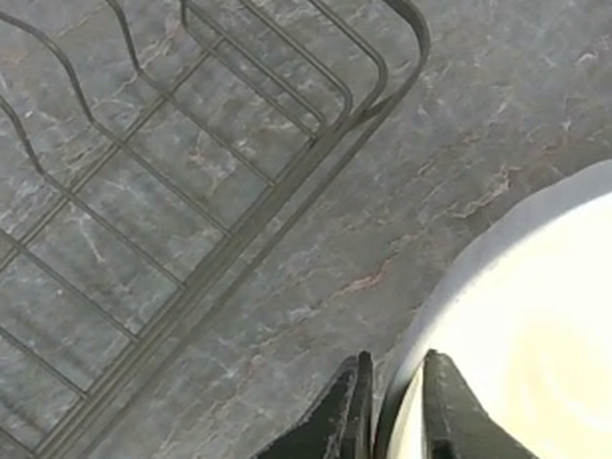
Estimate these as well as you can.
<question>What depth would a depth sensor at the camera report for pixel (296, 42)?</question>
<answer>39.6 centimeters.</answer>
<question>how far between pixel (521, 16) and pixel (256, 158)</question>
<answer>16.8 centimeters.</answer>
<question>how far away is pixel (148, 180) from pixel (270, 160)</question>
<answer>5.7 centimeters.</answer>
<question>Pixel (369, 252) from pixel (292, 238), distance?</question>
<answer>3.8 centimeters.</answer>
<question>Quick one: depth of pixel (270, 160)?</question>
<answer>38.7 centimeters.</answer>
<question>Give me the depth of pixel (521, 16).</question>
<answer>42.4 centimeters.</answer>
